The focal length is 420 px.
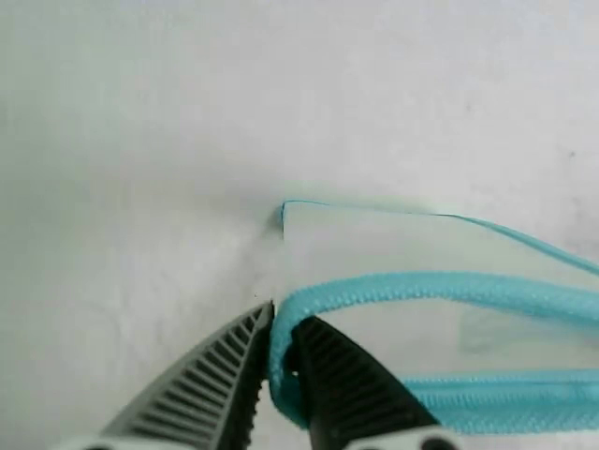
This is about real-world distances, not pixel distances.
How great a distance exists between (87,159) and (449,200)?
0.769ft

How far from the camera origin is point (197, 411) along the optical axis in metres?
0.088

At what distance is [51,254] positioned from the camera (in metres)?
0.268

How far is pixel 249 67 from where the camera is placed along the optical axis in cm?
26.9

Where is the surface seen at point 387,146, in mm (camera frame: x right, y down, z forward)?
(64, -48, 279)

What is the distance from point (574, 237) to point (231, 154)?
0.789 ft

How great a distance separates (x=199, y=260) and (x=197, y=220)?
0.084 ft

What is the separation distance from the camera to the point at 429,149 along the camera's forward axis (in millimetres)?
282

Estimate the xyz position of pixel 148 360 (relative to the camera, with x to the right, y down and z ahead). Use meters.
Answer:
(-0.092, 0.091, 0.277)

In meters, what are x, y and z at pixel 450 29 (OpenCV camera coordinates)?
(0.104, -0.123, 0.277)

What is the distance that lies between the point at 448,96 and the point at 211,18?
160 millimetres

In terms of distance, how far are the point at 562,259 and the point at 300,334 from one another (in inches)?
8.70

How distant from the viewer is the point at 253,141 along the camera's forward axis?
0.893 ft

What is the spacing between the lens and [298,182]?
0.907 feet

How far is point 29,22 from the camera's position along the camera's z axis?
0.257 meters

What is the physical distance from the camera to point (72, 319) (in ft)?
0.892

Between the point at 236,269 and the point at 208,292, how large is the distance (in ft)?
0.076

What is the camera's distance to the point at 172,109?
267 mm
